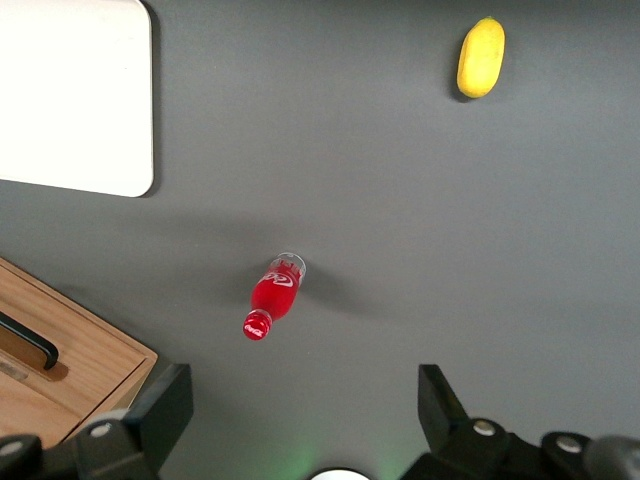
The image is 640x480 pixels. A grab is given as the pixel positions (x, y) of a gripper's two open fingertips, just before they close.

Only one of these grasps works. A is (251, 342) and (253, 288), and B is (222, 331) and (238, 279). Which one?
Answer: A

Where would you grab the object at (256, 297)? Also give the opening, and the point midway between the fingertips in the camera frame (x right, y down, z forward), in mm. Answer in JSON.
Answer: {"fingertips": [[246, 301], [271, 334]], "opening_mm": 49, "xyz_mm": [-75, 89, 440]}

